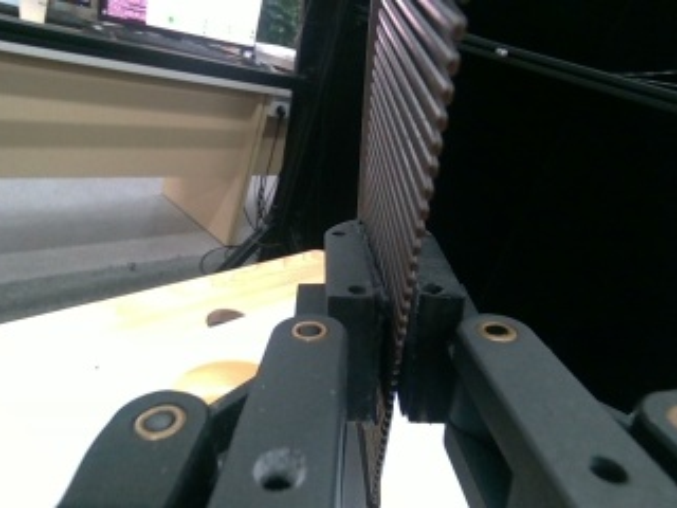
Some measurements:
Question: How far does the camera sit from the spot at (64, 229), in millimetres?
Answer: About 1749 mm.

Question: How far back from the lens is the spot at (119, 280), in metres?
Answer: About 1.588 m.

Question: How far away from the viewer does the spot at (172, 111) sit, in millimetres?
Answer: About 1564 mm.

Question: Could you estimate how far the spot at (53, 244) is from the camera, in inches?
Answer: About 64.9 in.

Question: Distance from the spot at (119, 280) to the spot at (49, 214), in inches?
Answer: About 20.3 in.

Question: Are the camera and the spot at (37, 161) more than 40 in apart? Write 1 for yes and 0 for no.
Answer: 1

